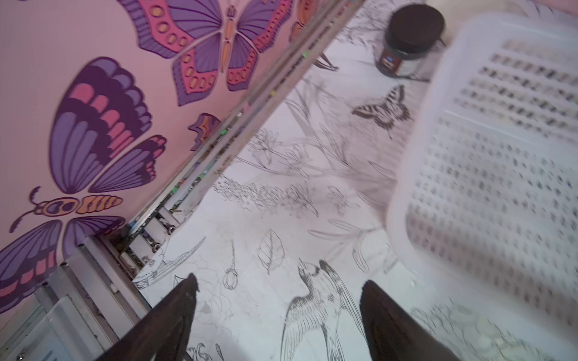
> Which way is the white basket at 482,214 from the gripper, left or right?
From what I can see, right.
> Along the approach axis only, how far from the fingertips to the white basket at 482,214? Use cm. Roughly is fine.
Still 14 centimeters.
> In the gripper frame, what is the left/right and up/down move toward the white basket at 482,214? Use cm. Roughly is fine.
The gripper should go 25 centimeters to the right and 6 centimeters down.
